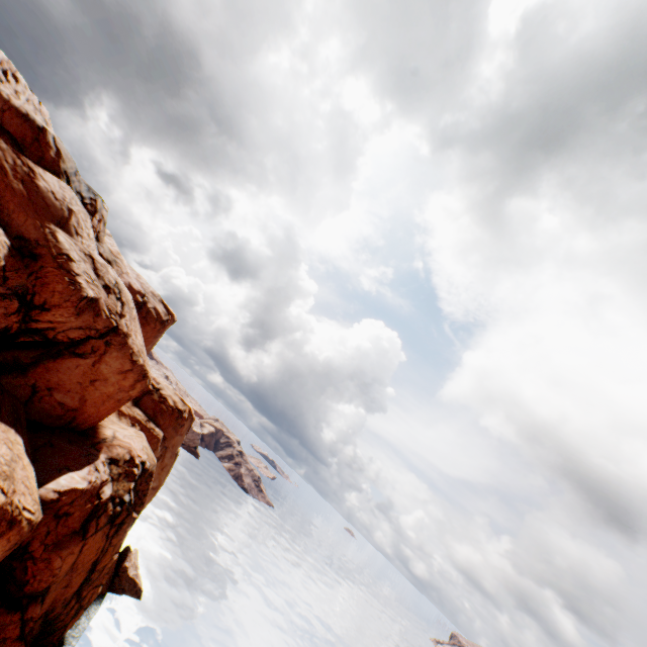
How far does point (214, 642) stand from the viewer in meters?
45.0

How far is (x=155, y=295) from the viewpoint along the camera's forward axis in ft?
132

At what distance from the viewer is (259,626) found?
57.1 meters

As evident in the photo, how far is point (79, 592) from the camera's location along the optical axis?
1105 inches

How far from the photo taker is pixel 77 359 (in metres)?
27.3

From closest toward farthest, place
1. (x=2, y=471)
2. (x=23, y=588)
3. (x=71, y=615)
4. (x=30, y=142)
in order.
(x=2, y=471)
(x=23, y=588)
(x=30, y=142)
(x=71, y=615)

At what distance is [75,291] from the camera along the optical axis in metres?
24.4

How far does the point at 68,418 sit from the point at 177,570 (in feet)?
131

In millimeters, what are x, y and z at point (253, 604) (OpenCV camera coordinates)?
(-13466, 53766, 62000)

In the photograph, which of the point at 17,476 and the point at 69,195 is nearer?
the point at 17,476

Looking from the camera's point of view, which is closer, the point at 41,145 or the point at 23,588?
the point at 23,588

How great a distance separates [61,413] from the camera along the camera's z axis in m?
27.7

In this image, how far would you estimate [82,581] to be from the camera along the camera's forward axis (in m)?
27.5

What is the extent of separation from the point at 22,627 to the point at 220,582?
4661 cm

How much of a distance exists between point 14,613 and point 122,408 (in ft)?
76.0

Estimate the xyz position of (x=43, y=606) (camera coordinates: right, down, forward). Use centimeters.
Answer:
(-2075, 2098, 2402)

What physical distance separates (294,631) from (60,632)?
5418 centimetres

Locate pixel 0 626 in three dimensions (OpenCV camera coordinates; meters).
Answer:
(-20.70, 19.41, 20.73)

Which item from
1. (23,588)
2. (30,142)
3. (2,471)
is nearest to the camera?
(2,471)

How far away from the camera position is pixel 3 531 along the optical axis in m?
17.5

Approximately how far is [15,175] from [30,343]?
12219 mm

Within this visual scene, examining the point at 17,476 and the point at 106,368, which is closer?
the point at 17,476

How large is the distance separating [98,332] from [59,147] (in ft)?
52.9
